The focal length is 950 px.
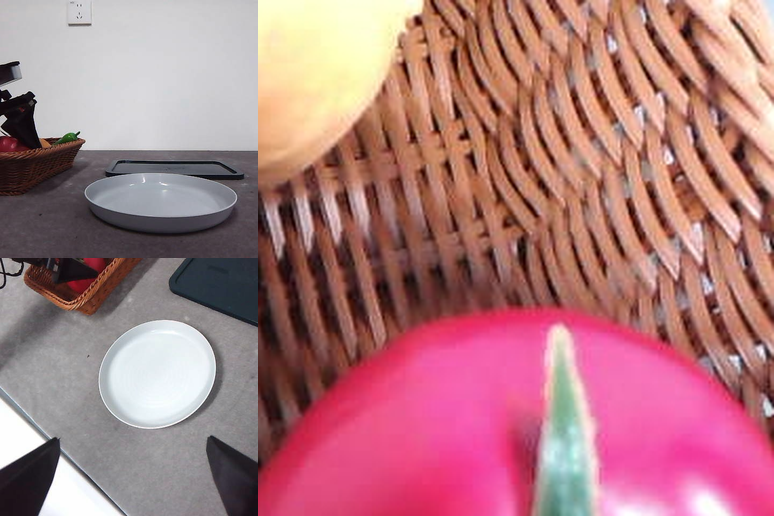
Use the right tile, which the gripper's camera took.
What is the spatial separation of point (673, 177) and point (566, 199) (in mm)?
26

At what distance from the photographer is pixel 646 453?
9.5cm

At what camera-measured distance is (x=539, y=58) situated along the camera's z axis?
0.174 meters

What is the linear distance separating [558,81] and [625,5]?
2.0cm

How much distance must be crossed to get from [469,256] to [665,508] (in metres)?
0.096

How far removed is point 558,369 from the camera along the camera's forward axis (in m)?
0.095

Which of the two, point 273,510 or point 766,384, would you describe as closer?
point 273,510

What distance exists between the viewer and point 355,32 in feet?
0.480

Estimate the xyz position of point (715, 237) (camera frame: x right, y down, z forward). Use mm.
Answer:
(31, -3, 146)

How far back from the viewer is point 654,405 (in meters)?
0.099

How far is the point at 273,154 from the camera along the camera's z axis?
14.5 centimetres

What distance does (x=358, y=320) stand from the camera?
175mm

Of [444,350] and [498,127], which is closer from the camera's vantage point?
[444,350]

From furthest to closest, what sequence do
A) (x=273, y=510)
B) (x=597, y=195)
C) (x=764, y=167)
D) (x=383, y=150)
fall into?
(x=383, y=150)
(x=597, y=195)
(x=764, y=167)
(x=273, y=510)

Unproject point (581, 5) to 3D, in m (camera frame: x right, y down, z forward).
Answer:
(0.011, -0.043, 0.165)

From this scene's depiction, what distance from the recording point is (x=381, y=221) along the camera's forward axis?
0.594 feet

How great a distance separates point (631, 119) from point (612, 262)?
2.5 cm

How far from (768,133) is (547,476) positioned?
0.234 ft

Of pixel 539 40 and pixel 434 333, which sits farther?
pixel 539 40

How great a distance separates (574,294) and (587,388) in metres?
0.075

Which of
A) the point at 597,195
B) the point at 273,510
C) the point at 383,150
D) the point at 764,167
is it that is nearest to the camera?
the point at 273,510

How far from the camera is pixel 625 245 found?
0.160 m

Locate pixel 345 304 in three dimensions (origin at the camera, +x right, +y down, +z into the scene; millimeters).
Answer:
(-31, 8, 173)
